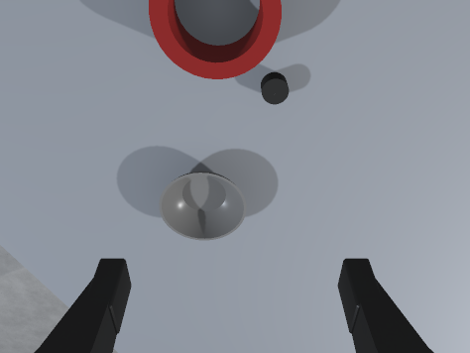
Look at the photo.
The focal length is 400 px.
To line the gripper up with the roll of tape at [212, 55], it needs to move 2.1 cm to the left.
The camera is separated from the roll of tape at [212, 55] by 35.8 cm.
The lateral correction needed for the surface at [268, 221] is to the right.
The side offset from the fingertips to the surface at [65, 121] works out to 18.0 cm to the left.
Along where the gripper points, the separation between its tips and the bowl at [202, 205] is 28.0 cm.
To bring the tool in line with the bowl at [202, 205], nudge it left.
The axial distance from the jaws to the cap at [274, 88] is 26.9 cm.
